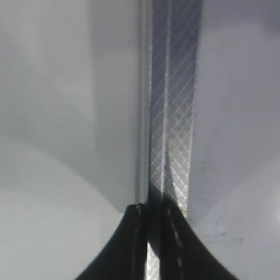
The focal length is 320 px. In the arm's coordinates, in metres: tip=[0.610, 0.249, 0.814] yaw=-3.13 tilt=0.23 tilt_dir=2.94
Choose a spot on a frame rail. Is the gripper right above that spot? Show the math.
Frame rail: pixel (173, 117)
Where the gripper would land: (149, 226)
Gap right in the picture ~ 0.009 m
Gap up in the picture ~ 0.045 m
Picture right, in the arm's axes = (cos(yaw), sin(yaw)) = (cos(-3.13), sin(-3.13)) = (-1.000, -0.012)
Picture up, in the arm's axes = (-sin(yaw), cos(yaw)) = (0.012, -1.000)
Move = gap right * picture right + gap up * picture up = 0.009 * (-1.000, -0.012) + 0.045 * (0.012, -1.000) = (-0.008, -0.045) m
Goal = tip + move = (0.610, 0.249) + (-0.008, -0.045) = (0.602, 0.204) m
Distance to move = sqrt((-0.008)**2 + (-0.045)**2) = 0.046 m
Lined up (within 0.02 m)? 0.046 >= 0.02, so no
